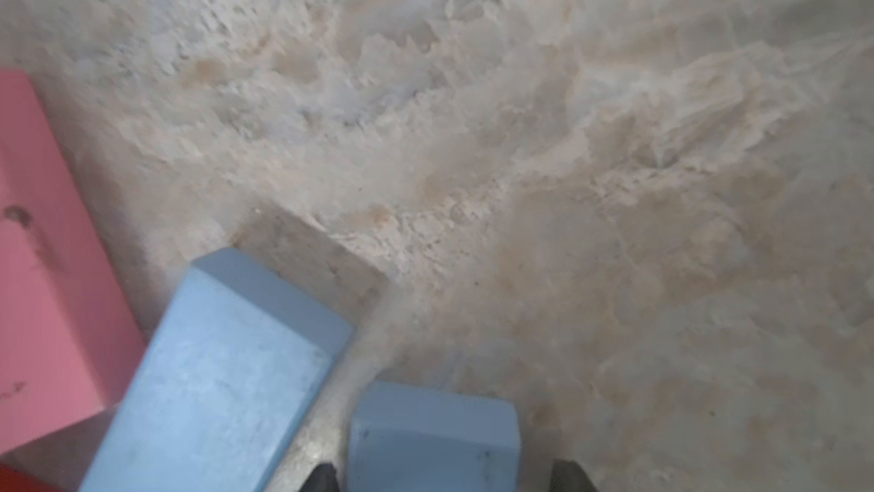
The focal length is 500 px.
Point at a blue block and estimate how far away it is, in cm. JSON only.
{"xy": [243, 349], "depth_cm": 8.7}
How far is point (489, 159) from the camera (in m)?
0.098
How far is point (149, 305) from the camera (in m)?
0.105
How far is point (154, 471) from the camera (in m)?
0.090
